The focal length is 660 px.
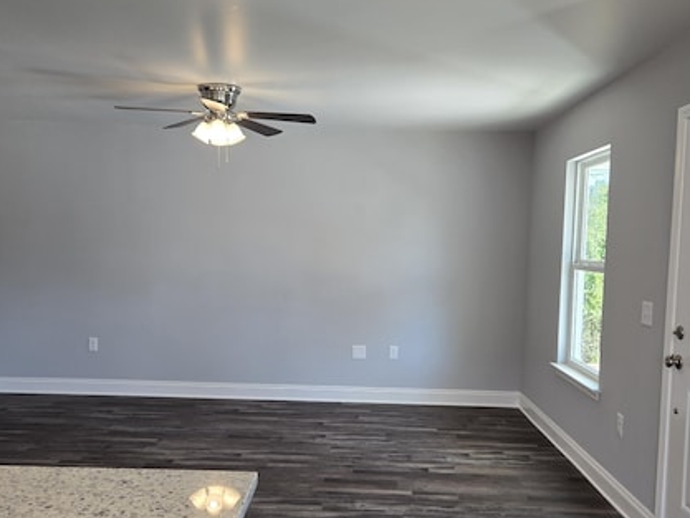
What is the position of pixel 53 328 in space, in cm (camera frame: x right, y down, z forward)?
(-262, 63, 584)

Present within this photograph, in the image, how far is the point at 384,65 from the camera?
366 centimetres

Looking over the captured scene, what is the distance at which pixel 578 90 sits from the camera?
4.13 meters

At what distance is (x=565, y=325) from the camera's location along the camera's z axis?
484 centimetres

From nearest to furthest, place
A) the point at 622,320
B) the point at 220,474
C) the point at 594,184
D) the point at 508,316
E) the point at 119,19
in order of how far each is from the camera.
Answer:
the point at 220,474
the point at 119,19
the point at 622,320
the point at 594,184
the point at 508,316

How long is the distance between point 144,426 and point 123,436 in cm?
27

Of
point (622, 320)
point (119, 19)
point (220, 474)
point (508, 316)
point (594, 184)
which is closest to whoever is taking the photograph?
point (220, 474)

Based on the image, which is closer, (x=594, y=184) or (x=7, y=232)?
(x=594, y=184)

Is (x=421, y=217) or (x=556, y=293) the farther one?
(x=421, y=217)

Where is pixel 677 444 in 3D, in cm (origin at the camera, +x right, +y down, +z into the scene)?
(149, 83, 290)

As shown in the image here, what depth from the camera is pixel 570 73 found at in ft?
12.3

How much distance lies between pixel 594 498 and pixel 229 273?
351 centimetres

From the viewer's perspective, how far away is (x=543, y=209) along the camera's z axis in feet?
17.6

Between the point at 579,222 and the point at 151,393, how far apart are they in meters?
3.90

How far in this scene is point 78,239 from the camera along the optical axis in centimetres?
583

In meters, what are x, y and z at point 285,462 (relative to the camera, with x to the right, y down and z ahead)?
(-0.39, 1.32, 4.16)

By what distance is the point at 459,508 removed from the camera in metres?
3.45

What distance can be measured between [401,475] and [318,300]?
2190 mm

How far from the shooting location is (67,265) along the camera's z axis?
19.2 ft

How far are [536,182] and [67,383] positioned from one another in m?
4.50

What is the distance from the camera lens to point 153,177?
5816 millimetres

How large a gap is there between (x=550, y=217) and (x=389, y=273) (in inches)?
56.8
